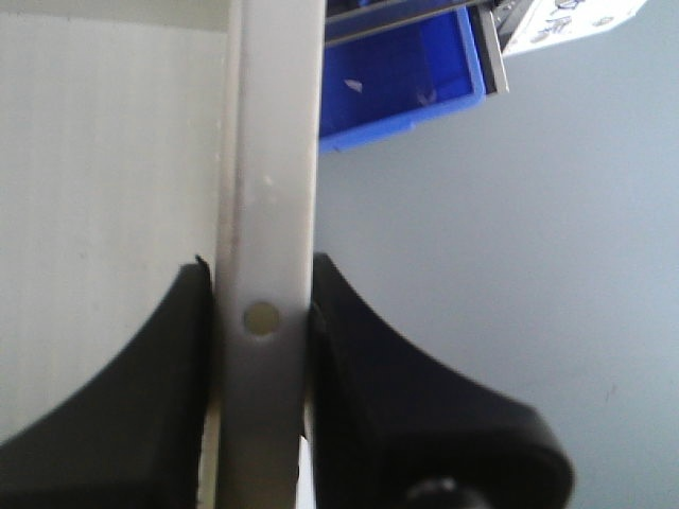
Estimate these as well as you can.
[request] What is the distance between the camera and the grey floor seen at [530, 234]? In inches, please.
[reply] 42.0
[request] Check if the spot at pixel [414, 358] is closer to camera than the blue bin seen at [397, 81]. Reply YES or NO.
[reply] YES
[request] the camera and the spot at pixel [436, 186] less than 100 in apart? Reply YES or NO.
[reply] YES
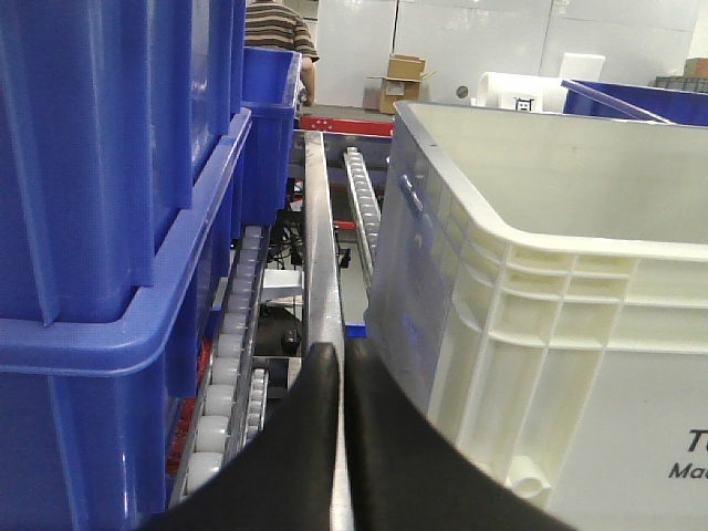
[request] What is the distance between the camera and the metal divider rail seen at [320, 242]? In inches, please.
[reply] 26.6
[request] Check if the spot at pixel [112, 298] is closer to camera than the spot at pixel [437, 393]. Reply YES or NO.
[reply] YES
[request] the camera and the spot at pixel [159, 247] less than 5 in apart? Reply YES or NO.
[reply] NO
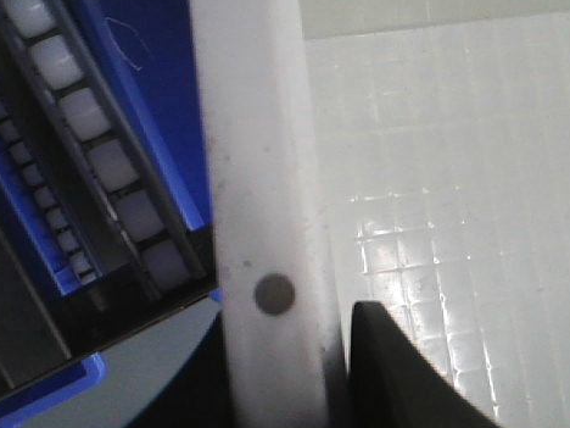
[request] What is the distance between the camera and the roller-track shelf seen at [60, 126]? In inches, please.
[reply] 14.7
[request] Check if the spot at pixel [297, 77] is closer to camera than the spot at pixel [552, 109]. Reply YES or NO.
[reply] YES
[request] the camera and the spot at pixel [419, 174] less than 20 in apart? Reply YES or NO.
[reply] YES
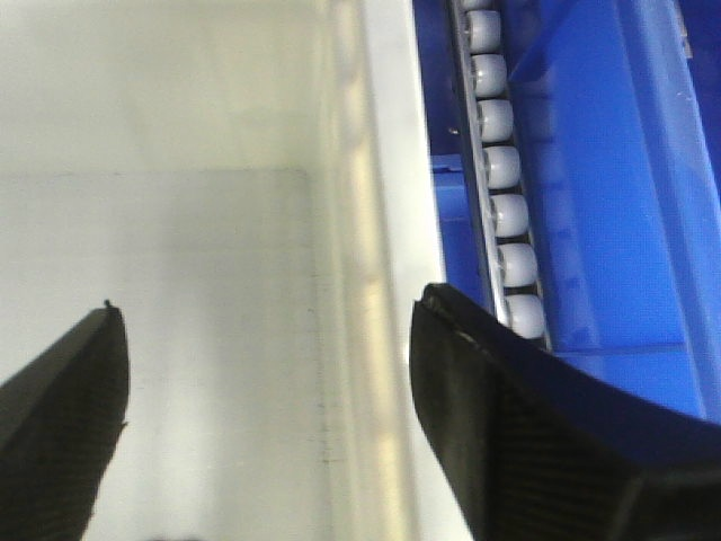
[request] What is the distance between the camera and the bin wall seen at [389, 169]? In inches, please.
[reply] 7.2
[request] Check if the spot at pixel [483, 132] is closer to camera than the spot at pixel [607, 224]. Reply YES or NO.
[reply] NO
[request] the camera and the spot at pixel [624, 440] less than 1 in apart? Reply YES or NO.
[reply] NO
